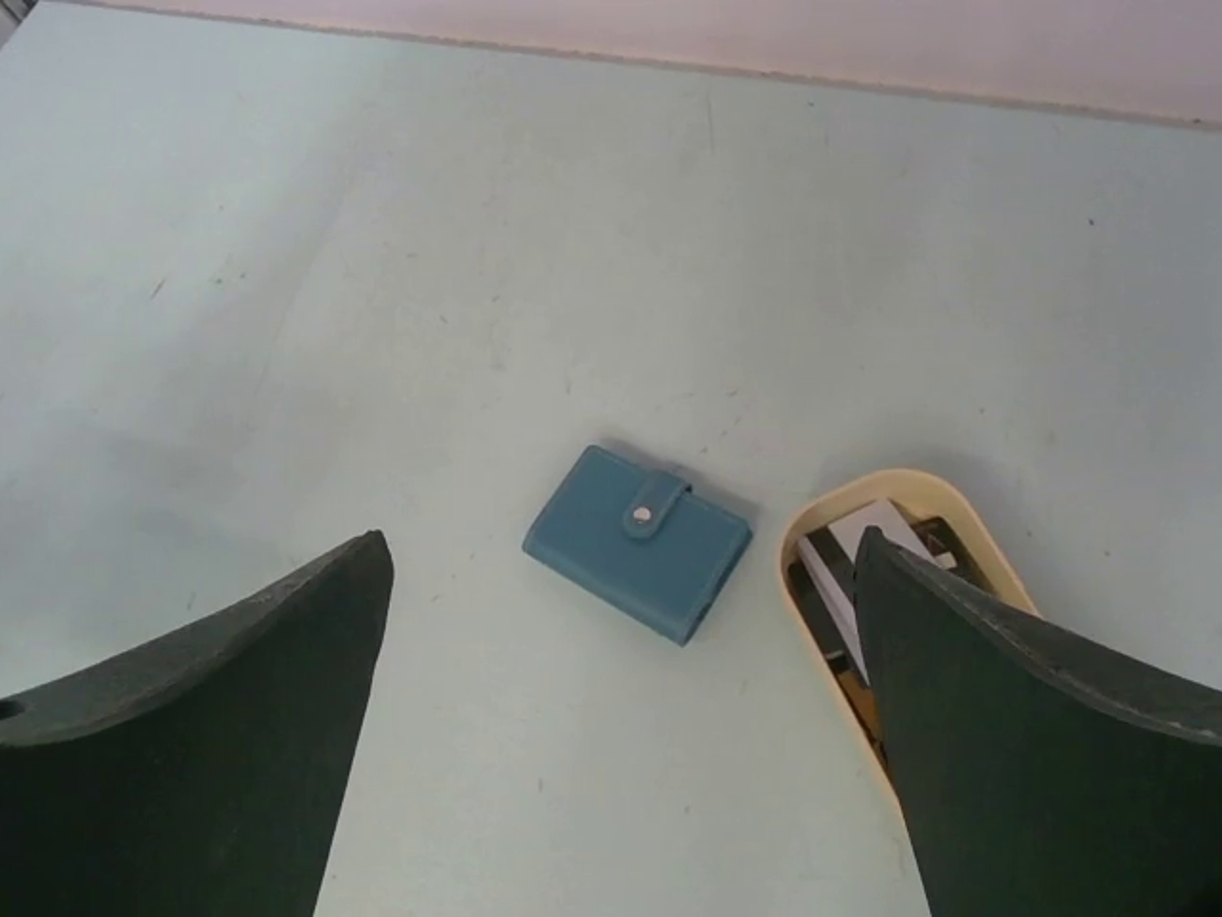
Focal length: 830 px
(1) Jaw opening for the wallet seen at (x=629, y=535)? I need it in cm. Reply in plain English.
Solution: Edge to edge, the wallet seen at (x=629, y=535) spans 10.5 cm.
